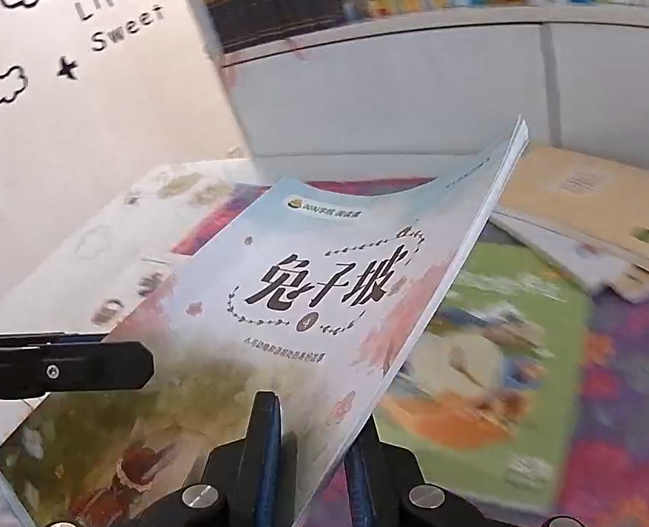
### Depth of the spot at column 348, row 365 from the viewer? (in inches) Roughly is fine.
5 in

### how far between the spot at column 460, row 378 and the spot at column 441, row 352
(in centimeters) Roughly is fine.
3 cm

